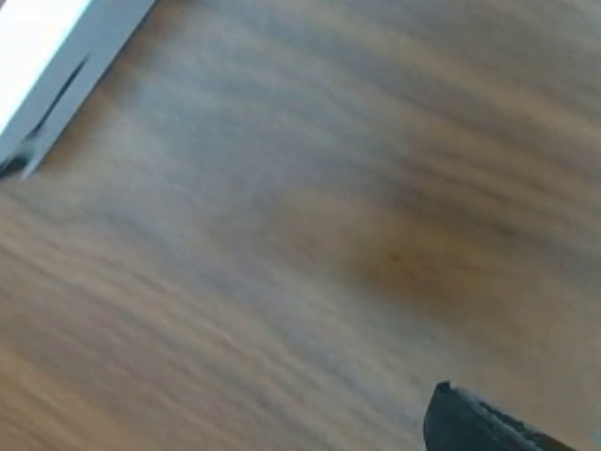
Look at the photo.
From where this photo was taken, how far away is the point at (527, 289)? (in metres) 0.211 metres
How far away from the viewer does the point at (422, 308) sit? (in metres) 0.218 metres
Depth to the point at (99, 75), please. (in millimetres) 222 millimetres
